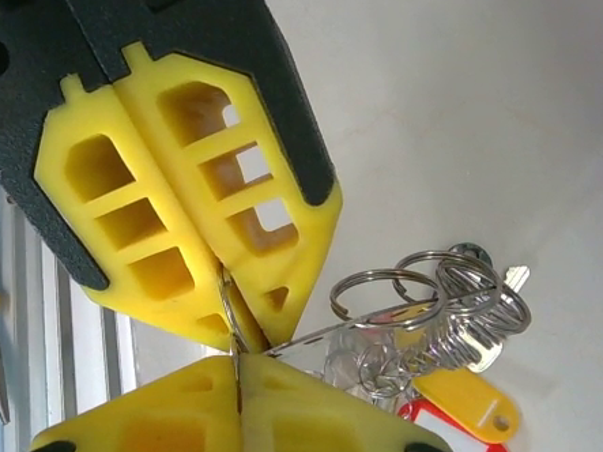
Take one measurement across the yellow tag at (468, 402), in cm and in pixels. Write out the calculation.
True size ≈ 2.3 cm
Opposite edges: (454, 424), (484, 379)
Size in pixels = √((484 − 454)² + (424 − 379)²) = 54 px
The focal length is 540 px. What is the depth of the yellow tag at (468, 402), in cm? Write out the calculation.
Depth = focal length × true size / size in pixels = 540 × 2.3 / 54 = 23.0 cm
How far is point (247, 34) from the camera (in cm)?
7.9
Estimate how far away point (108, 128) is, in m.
0.085
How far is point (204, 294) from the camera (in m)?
0.100
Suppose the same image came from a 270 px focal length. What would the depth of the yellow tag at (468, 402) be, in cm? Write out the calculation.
Depth = focal length × true size / size in pixels = 270 × 2.3 / 54 = 11.5 cm
